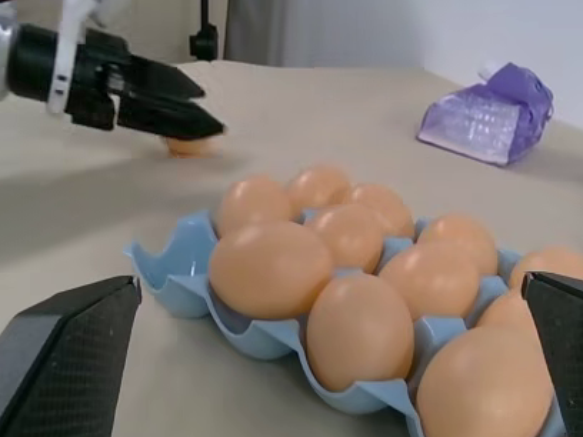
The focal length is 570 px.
**When you look at this picture and think about how far things are from the camera, which would you say is nearer, the surface at (433, 124) or the surface at (66, 332)?**
the surface at (66, 332)

**Identify whichever of the surface at (9, 86) and the surface at (537, 426) lies farther from the camera.**
the surface at (9, 86)

**Need the closer of the surface at (369, 203) and the surface at (470, 322) to the camera.**
the surface at (470, 322)

**Quick one: depth of the surface at (295, 216), in cm?**
30.4 cm

**How far are the surface at (433, 124) and the surface at (66, 332) from each other, in cm?**
55.3 cm

